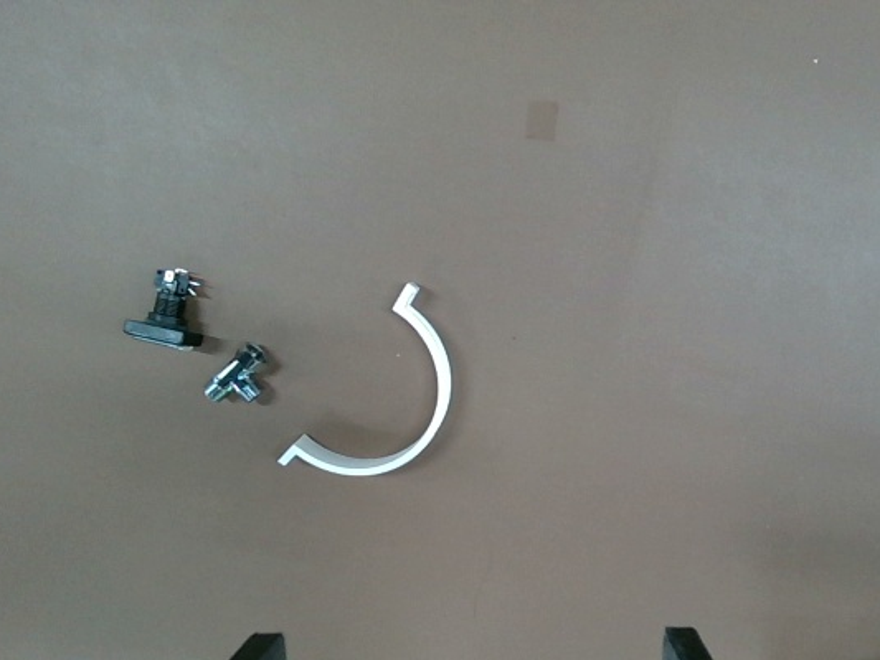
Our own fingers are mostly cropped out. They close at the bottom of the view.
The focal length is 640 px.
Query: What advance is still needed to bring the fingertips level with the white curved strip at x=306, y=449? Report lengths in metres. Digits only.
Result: 0.396
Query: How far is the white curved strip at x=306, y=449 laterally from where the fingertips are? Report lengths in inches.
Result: left 7.0
